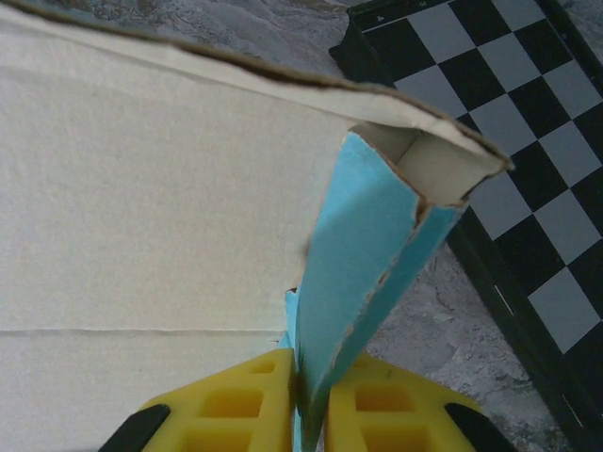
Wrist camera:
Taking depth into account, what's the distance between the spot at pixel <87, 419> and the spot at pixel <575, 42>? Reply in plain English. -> About 41.7 cm.
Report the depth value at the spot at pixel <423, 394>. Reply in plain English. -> Looks like 6.7 cm.
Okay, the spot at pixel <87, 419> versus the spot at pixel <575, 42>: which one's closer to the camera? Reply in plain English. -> The spot at pixel <87, 419> is closer.
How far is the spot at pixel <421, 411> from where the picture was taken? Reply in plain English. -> The spot at pixel <421, 411> sits about 6.2 cm away.
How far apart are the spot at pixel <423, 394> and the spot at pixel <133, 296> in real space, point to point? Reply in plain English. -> Around 13.6 cm, point to point.
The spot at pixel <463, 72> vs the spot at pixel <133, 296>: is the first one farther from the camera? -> Yes
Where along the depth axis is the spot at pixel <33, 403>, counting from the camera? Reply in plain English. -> Maybe 17.2 cm.
